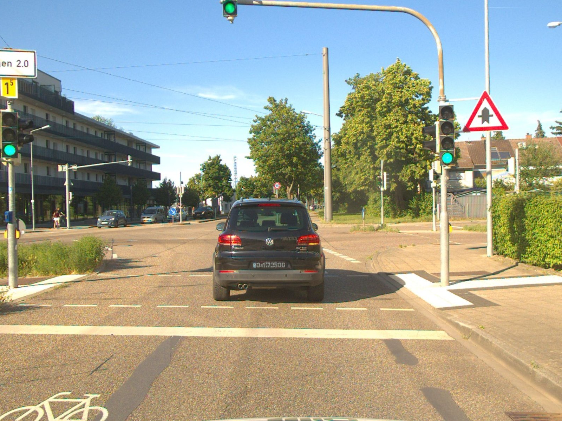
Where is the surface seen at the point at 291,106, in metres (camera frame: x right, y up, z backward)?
(1.12, 10.58, -60.18)

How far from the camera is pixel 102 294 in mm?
10011

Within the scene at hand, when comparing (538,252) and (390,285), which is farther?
(538,252)

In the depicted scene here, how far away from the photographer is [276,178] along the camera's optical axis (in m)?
60.3

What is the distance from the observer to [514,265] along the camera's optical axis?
1307cm

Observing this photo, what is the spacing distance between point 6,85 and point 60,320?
5.33 metres

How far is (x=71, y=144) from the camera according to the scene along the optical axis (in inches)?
2774

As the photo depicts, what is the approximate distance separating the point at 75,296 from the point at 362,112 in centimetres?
3379

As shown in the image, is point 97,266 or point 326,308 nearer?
point 326,308

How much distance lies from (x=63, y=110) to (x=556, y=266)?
61.8m

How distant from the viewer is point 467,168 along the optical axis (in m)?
61.0

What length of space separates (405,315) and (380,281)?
3.63 meters

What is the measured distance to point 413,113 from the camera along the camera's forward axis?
42114mm

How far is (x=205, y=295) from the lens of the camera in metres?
9.95

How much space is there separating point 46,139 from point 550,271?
61869 millimetres

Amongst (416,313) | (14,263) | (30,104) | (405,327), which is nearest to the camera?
(405,327)

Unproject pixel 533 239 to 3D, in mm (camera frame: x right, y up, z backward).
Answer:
(5534, -609, -12399)

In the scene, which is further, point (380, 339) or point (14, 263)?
point (14, 263)

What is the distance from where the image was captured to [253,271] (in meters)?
8.50

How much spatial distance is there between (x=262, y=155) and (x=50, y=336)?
5252cm

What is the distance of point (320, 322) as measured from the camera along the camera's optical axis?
25.1 ft

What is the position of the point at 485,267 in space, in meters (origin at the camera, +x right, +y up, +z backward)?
(4.68, -1.26, -13.00)

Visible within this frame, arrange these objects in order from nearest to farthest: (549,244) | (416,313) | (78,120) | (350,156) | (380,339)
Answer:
(380,339) < (416,313) < (549,244) < (350,156) < (78,120)
